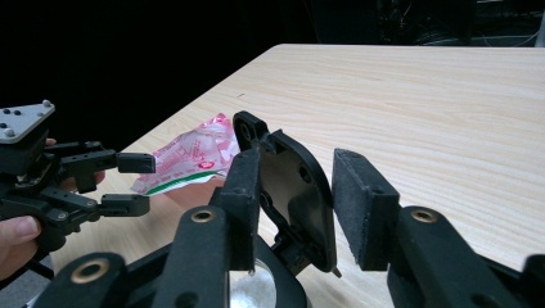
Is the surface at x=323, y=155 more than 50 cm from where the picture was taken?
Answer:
Nope
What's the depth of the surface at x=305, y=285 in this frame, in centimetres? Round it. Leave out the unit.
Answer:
23
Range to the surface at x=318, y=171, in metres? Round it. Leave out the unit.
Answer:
0.09
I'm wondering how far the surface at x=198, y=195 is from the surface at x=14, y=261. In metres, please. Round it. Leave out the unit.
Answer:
0.18
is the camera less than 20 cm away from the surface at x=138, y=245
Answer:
Nope
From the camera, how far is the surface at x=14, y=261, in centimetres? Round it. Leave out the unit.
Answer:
27
